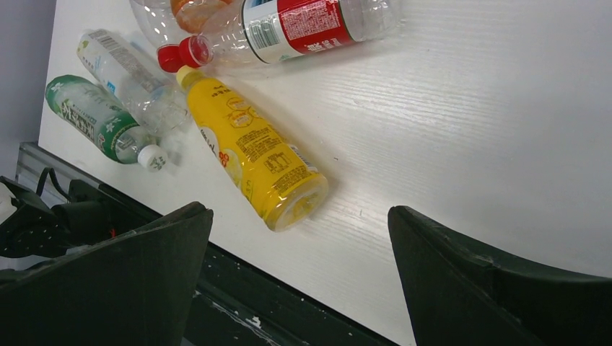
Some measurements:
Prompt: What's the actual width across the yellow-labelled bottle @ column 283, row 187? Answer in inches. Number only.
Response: 2.3

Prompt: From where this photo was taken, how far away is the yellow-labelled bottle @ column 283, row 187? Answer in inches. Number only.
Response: 9.9

